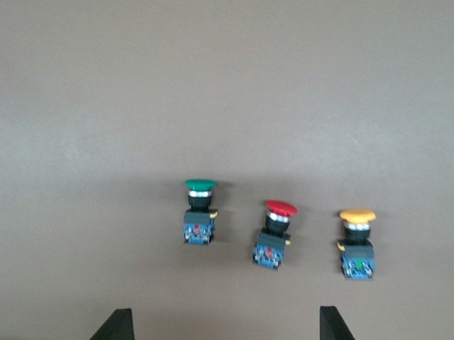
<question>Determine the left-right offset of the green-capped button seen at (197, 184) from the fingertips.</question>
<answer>Just about 46 millimetres to the left.</answer>
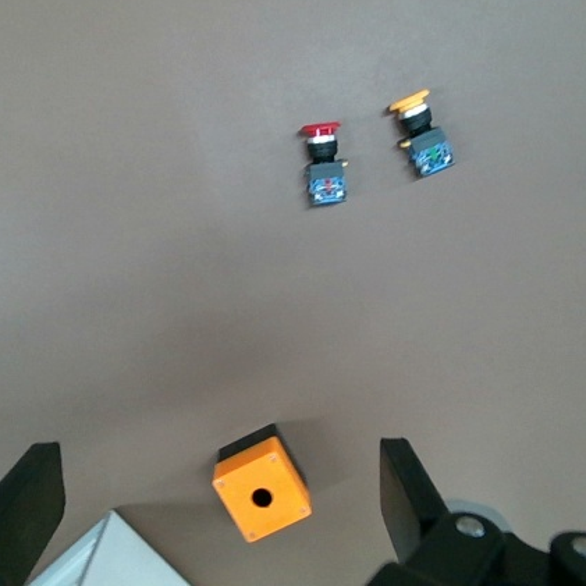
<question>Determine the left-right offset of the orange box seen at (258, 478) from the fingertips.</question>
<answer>Just about 16 millimetres to the right.</answer>
